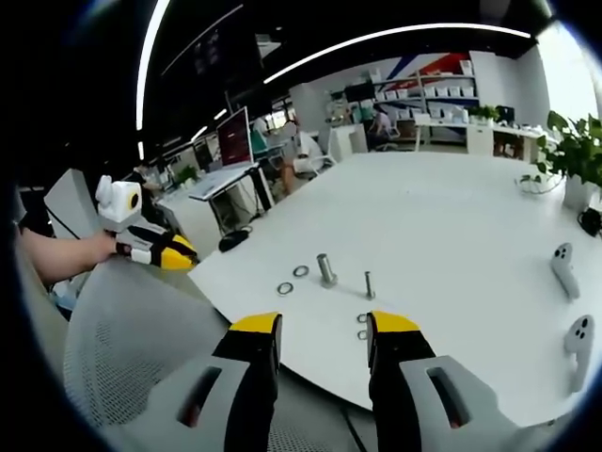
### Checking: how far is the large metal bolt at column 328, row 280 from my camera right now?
I'd estimate 35.7 cm.

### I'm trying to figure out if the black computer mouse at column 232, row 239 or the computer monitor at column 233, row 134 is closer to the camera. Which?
The closer one is the black computer mouse.

